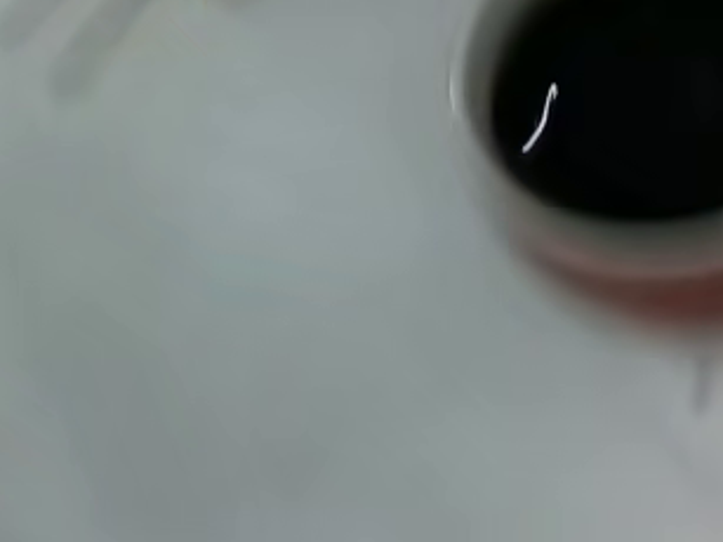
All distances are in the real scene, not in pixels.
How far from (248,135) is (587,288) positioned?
0.099 meters

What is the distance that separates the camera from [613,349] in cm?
32.5

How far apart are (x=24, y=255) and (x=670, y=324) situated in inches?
6.88

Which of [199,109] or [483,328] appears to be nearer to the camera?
[483,328]

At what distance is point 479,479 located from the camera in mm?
329

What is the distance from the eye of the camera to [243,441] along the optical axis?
13.98 inches

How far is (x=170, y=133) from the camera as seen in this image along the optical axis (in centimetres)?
38.2

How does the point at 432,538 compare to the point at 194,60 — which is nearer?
the point at 432,538

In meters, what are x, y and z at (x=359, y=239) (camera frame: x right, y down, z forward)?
(-0.001, -0.008, 0.357)

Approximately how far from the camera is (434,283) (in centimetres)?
34.4

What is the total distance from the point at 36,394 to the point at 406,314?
107 millimetres

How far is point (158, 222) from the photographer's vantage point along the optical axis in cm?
37.8

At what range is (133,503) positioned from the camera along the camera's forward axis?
0.363 metres

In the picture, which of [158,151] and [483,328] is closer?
[483,328]

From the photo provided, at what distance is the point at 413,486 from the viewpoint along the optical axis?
1.097 feet

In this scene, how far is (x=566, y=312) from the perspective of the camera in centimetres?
33.1

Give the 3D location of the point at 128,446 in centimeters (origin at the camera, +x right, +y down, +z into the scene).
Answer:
(-6.0, 4.6, 36.7)

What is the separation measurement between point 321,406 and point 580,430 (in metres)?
0.063

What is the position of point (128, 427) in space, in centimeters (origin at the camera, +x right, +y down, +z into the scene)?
(-6.0, 4.1, 36.8)

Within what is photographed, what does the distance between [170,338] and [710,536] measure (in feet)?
0.463
